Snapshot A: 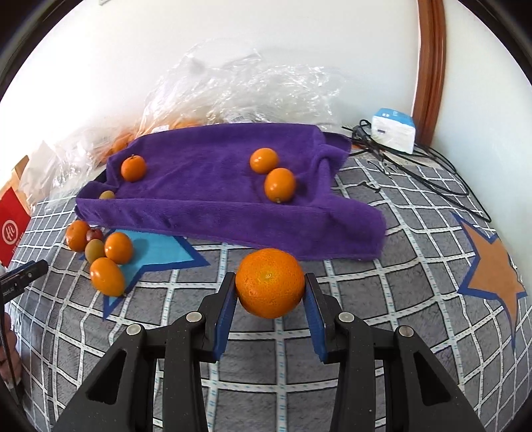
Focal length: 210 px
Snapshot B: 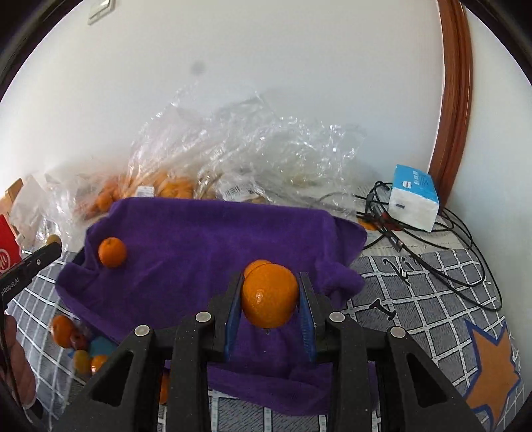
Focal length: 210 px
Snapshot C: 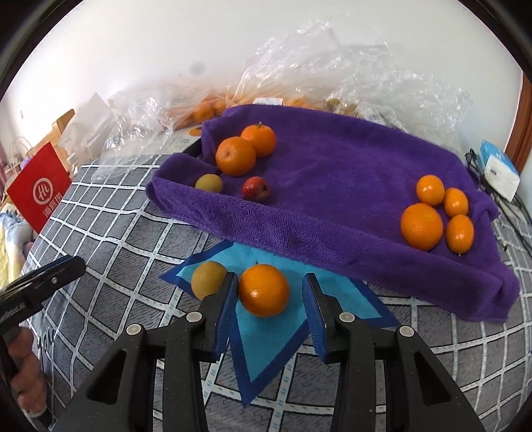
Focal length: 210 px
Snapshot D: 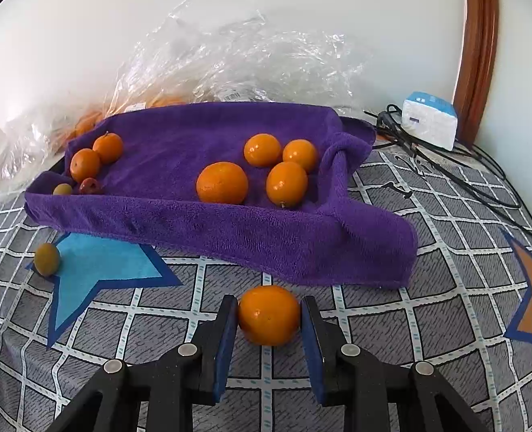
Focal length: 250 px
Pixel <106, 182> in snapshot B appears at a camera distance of 12.5 inches.
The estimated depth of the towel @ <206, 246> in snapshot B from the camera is 9.7 inches.
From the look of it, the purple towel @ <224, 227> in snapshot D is 5.7 inches from the camera.
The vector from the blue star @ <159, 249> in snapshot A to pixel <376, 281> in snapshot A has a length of 7.5 inches.
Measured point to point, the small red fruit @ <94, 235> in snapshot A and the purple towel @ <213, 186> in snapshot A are 6.1 inches apart.
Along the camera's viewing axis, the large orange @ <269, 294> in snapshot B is 3.8 inches out.
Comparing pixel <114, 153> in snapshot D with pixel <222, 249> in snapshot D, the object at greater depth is pixel <114, 153> in snapshot D.
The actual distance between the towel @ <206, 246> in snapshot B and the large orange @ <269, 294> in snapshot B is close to 6.7 inches.
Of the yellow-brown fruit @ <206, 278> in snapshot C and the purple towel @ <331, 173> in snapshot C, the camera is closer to the yellow-brown fruit.
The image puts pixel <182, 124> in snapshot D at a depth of 12.1 inches.
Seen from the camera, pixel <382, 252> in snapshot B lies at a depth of 9.4 inches.
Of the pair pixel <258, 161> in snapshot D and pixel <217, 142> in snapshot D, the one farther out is pixel <217, 142> in snapshot D.
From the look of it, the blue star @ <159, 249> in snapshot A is 6.9 inches from the camera.
